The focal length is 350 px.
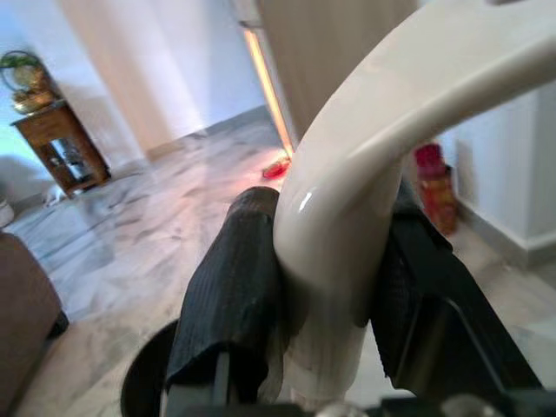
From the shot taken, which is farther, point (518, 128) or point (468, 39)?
point (518, 128)

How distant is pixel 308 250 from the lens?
0.064 meters

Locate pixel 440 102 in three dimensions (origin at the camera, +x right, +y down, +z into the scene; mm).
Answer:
(36, -23, 78)

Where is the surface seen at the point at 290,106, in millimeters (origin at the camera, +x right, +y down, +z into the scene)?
(40, -296, 1059)

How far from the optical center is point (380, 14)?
0.942 metres

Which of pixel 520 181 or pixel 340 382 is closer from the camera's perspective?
pixel 340 382

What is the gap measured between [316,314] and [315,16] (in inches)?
39.44

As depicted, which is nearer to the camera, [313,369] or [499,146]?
[313,369]

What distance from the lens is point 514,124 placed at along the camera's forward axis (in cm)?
82.2

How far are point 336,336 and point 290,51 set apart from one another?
3.270 ft

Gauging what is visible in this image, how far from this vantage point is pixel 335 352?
84 millimetres

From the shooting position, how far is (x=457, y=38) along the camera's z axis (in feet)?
0.248

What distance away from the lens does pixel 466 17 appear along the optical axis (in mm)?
74

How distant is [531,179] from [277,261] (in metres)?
0.970

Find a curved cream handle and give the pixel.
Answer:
(347, 182)

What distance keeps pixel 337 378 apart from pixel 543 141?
918 millimetres

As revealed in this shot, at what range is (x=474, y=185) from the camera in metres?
1.036

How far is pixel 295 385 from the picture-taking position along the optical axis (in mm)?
91
